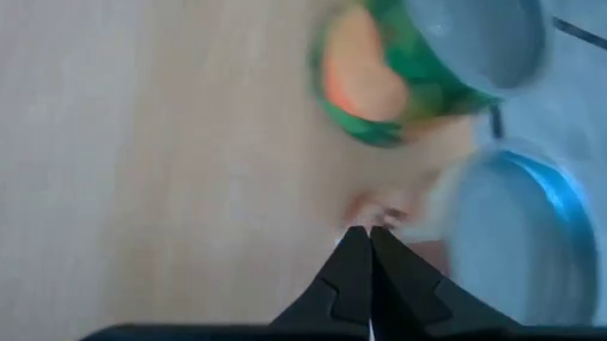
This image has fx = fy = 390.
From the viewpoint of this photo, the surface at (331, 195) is 133 mm away.
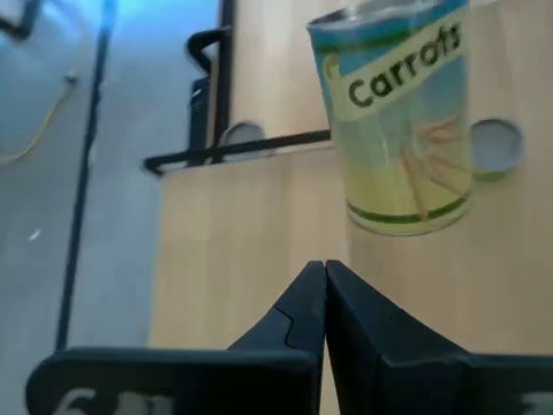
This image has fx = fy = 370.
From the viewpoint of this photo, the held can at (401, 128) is 160 mm away.
